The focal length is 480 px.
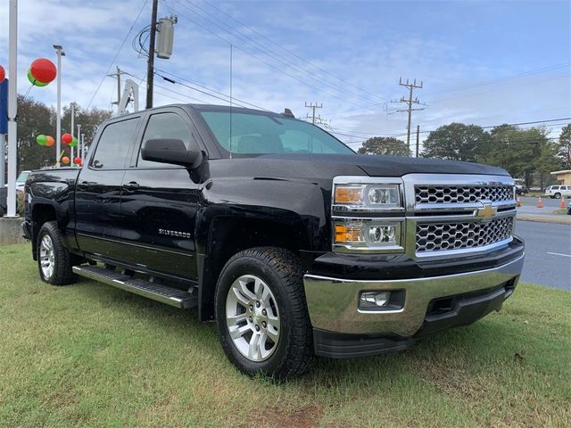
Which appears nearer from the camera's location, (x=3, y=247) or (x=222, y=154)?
(x=222, y=154)

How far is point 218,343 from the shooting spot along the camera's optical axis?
369cm

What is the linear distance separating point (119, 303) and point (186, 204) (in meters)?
1.93

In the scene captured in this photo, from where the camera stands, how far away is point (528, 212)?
26.9m

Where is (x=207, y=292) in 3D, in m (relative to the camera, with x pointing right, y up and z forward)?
(-0.56, -0.56, 3.40)

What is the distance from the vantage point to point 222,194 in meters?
3.19

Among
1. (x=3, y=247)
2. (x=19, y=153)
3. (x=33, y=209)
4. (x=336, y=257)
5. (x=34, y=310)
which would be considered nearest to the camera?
(x=336, y=257)

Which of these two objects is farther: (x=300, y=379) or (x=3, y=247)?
(x=3, y=247)

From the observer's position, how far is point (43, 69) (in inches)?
427

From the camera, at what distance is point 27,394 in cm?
278

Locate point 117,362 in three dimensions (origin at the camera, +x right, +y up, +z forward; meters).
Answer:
(-1.14, -1.01, 3.24)

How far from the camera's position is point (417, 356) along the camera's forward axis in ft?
11.3

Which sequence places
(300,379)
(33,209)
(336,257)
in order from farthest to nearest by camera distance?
(33,209), (300,379), (336,257)

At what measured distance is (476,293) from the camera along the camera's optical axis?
294 centimetres

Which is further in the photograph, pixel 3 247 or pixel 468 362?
pixel 3 247

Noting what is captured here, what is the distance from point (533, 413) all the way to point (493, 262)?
870mm

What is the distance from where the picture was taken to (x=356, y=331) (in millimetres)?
2617

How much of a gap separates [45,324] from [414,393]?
3.06 m

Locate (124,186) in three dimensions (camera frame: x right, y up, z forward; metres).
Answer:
(-1.41, 0.24, 4.19)

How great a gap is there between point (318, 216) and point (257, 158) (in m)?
0.74

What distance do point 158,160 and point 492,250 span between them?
233 cm

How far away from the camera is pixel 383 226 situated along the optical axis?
258cm

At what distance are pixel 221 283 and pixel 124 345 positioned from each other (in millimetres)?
994
